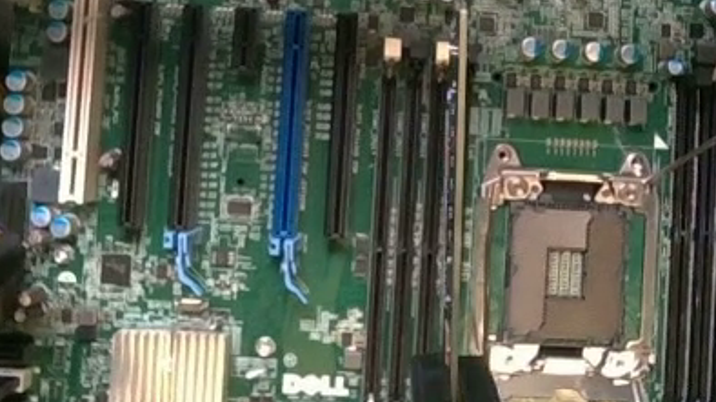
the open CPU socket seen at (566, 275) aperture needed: 0.077 metres.
